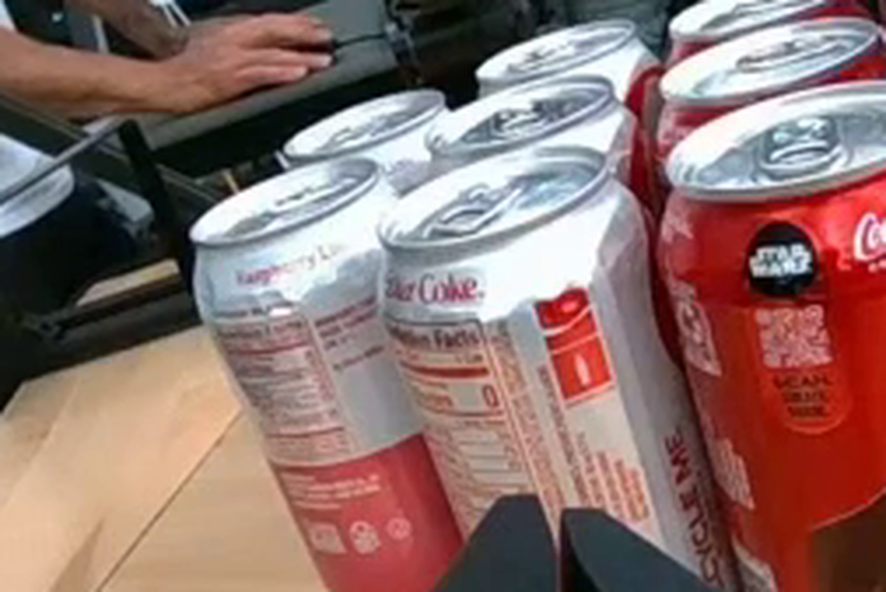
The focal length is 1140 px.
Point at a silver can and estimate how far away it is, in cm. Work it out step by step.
Pixel: (523, 317)
Edges: (424, 424), (671, 358)
Apparent size = sqrt((671 - 424)**2 + (424 - 358)**2) = 256 px
Actual size ~ 5.7 cm
Distance = focal length * actual size / apparent size = 1140 * 5.7 / 256 = 25.4 cm
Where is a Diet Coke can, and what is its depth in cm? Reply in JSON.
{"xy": [288, 264], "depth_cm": 28.6}
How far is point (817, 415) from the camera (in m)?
0.221
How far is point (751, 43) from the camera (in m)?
0.296
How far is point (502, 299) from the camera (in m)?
0.232
